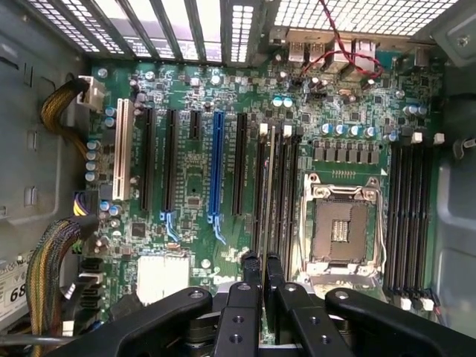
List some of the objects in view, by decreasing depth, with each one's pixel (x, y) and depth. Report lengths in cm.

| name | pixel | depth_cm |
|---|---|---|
| green motherboard | [204, 139] | 26.5 |
| braided cable bundle | [53, 107] | 19.1 |
| braided cable bundle | [43, 292] | 18.1 |

